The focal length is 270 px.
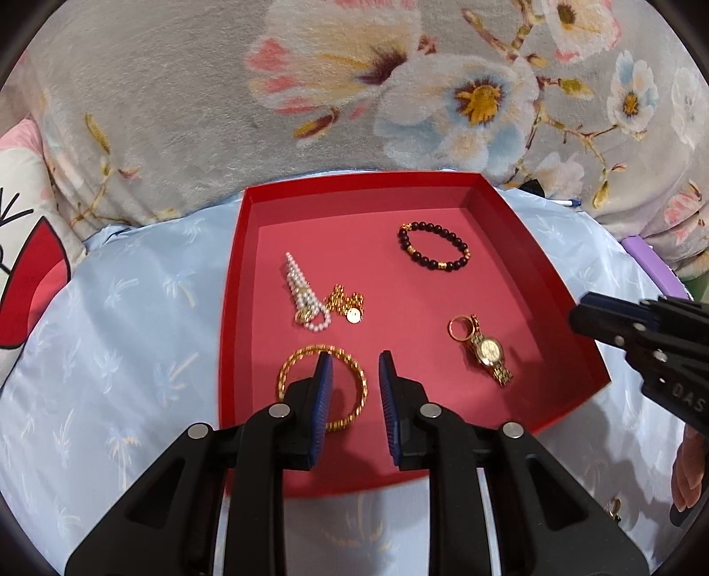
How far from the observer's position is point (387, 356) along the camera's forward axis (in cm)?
11.5

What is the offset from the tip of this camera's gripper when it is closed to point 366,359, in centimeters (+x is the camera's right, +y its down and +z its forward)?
(0.8, 1.5, 5.2)

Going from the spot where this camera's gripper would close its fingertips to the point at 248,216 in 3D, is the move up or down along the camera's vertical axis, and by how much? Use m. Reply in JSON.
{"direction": "up", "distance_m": 0.098}

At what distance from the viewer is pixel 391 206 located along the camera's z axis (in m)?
0.272

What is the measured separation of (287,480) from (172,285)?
19.8 cm

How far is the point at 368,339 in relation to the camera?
192 millimetres

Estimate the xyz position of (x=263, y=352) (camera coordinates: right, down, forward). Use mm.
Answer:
(-65, 46, 182)

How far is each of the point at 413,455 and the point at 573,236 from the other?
1.199 ft

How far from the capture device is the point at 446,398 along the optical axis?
165 mm

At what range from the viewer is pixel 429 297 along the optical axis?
0.215 m

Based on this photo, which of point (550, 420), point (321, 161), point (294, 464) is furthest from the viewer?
point (321, 161)

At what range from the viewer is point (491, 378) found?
0.566 feet

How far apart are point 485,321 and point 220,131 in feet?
1.092

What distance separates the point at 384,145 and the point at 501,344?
0.847 feet

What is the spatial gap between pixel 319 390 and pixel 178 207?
35.2 centimetres

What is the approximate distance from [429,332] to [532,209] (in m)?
0.266

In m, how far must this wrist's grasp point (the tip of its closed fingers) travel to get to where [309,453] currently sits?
0.067

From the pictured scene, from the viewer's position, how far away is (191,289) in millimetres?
217

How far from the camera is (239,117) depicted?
0.782ft

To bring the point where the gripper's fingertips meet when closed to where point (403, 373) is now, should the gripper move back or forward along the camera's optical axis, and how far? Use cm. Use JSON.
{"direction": "forward", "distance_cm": 4.6}

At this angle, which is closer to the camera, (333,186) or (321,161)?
(333,186)

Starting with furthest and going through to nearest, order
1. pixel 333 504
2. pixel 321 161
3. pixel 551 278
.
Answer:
pixel 321 161
pixel 551 278
pixel 333 504

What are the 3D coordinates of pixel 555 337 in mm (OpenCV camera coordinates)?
(164, 41, 176)

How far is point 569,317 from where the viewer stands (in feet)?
0.412

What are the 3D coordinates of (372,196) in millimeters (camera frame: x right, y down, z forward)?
(17, -90, 259)

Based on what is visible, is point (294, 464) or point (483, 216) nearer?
point (294, 464)

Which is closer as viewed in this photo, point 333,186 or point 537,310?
point 537,310
